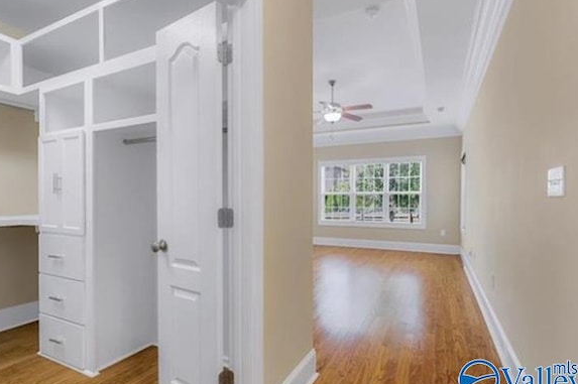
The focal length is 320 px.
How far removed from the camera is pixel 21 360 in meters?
2.34

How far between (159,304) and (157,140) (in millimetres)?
866

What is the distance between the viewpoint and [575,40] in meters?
1.20

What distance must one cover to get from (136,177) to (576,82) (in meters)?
2.66

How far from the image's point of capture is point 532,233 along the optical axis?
1.68m

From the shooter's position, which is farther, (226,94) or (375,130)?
(375,130)

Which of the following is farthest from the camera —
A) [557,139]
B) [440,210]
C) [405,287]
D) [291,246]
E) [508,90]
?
[440,210]

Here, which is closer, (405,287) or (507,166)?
(507,166)

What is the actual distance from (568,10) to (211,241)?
5.67 feet

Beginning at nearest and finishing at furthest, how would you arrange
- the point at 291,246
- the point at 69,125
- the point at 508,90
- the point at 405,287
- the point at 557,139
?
the point at 557,139 < the point at 291,246 < the point at 508,90 < the point at 69,125 < the point at 405,287

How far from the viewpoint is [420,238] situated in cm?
684

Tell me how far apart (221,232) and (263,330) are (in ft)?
1.68

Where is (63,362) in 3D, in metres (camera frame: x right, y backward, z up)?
(-1.62, -2.27, -1.22)

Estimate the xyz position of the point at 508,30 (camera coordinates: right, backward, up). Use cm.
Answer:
(150, -219, 110)

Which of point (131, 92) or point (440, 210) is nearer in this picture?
point (131, 92)

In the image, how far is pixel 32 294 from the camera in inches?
122

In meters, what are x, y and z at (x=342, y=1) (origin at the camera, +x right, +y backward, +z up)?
(0.39, -2.36, 1.39)

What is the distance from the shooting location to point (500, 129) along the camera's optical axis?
251cm

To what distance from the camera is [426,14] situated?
2.54 metres

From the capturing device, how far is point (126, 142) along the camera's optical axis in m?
2.45

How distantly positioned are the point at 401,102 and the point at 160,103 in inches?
183

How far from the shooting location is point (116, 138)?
2.40m

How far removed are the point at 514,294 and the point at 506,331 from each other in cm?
37
